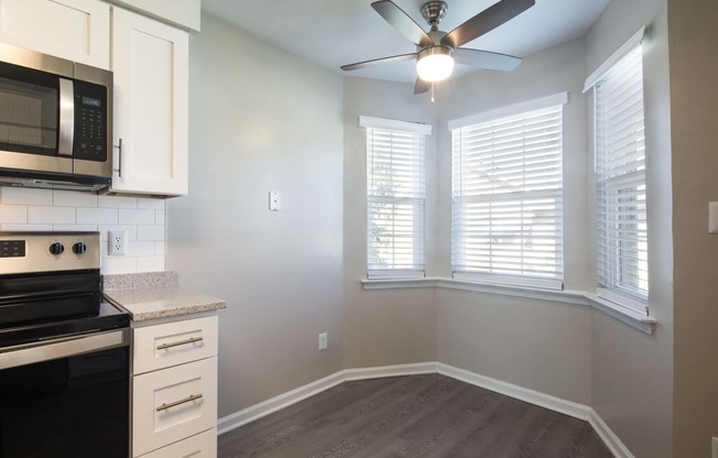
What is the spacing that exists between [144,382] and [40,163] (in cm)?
87

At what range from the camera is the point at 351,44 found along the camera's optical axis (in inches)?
94.8

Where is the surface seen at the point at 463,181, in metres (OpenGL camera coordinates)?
(0.85, 0.39, -2.95)

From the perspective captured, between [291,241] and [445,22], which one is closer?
[445,22]

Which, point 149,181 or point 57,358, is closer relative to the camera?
point 57,358

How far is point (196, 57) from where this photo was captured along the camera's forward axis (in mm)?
2049

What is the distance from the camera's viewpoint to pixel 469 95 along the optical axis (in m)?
2.90

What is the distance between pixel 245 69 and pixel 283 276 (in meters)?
1.36

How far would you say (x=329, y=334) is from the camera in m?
2.76

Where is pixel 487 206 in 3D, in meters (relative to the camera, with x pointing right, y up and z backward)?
(1.00, 0.18, -2.81)

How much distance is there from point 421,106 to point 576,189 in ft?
4.57

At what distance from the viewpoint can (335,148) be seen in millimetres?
2801

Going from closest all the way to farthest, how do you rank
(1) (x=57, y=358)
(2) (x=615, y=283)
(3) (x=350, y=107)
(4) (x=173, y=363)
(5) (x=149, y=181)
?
(1) (x=57, y=358)
(4) (x=173, y=363)
(5) (x=149, y=181)
(2) (x=615, y=283)
(3) (x=350, y=107)

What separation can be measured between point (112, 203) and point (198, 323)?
0.83m

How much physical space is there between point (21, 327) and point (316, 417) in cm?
169

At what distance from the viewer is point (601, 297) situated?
2.15 metres

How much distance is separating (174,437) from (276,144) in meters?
1.74

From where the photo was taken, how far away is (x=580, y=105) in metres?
2.34

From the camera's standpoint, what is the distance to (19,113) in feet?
4.17

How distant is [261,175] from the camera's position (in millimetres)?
2359

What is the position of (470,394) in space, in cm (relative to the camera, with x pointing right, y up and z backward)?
(82, -122, -265)

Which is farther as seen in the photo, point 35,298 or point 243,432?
point 243,432

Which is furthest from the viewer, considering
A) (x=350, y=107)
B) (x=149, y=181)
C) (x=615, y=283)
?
(x=350, y=107)
